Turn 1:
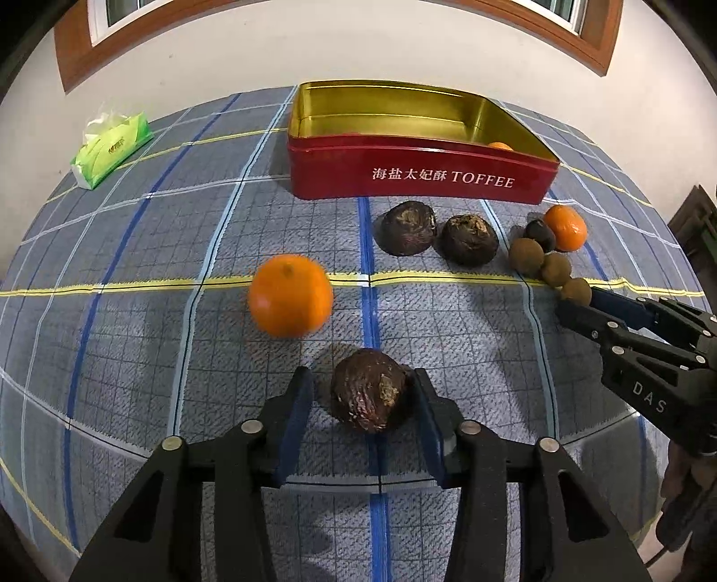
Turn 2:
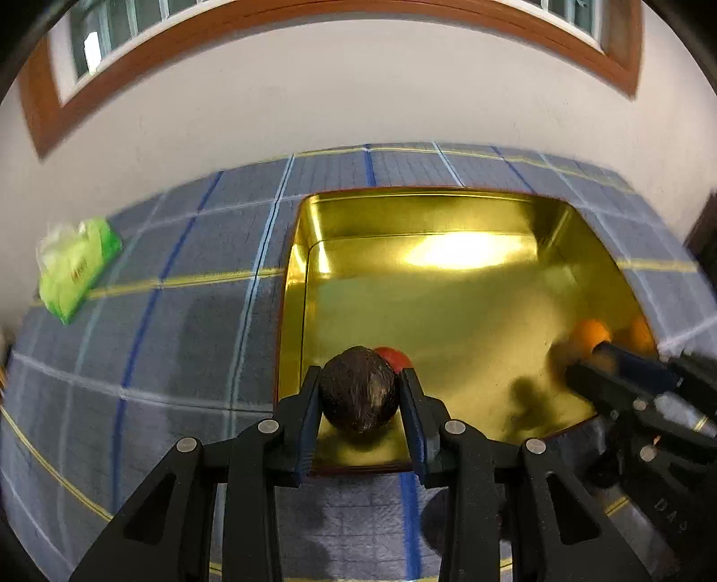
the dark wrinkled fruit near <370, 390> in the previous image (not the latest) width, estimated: 32 mm
